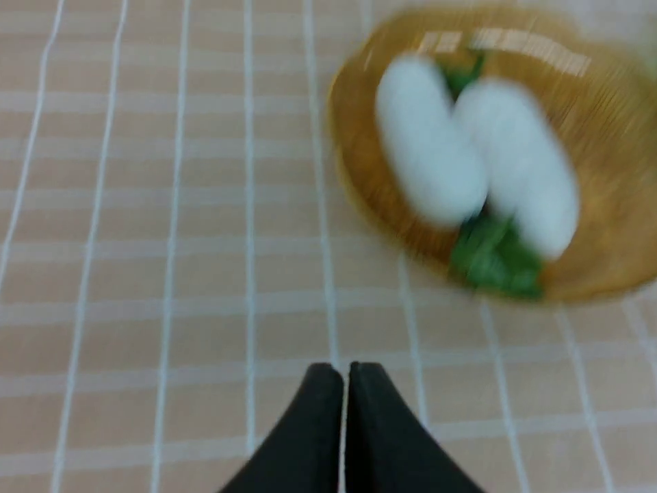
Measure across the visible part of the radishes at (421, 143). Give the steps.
Actual size ≈ 4.2 cm
Endpoints: (389, 160), (460, 125)
Apparent size = √((460 - 389)² + (160 - 125)²) = 79 px
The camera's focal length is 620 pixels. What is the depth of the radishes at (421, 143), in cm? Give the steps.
Distance from the camera = focal length × actual size / apparent size = 620 × 4.2 / 79 = 33.0 cm
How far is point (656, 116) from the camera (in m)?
0.410
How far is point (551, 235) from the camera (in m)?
0.305
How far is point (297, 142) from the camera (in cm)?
40.8
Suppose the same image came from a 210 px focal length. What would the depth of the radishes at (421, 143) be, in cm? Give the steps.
Distance from the camera = focal length × actual size / apparent size = 210 × 4.2 / 79 = 11.2 cm
